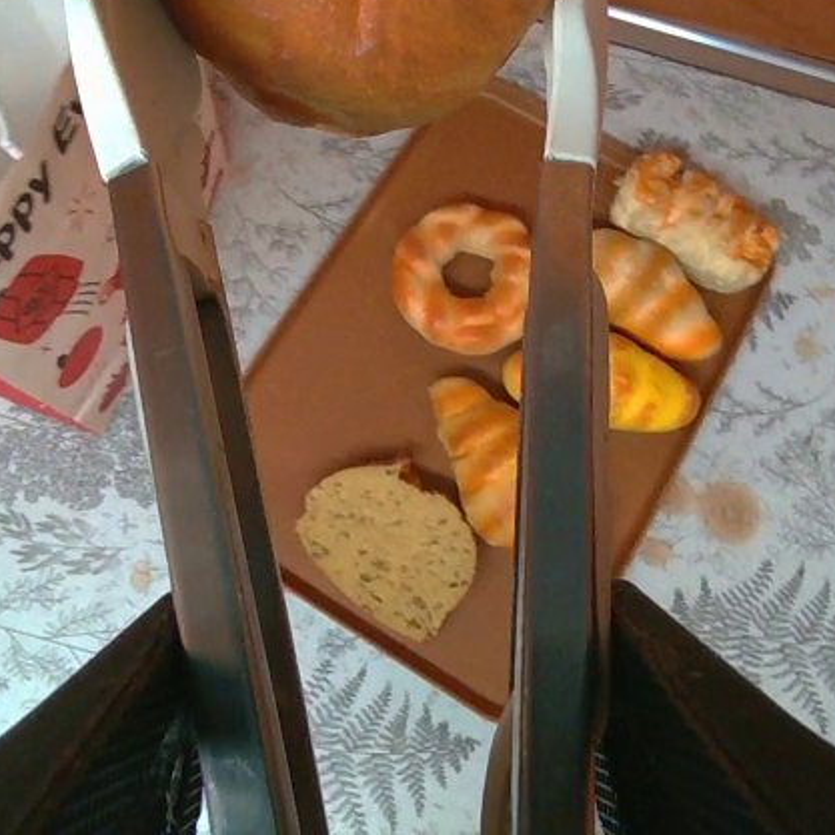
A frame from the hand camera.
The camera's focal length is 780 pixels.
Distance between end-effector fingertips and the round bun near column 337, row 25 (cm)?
8.6
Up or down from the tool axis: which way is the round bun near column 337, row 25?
up
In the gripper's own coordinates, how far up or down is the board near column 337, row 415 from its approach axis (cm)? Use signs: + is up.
-18.9
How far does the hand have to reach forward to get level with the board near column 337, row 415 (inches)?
14.4
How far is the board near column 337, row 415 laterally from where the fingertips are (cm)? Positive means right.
-3.1
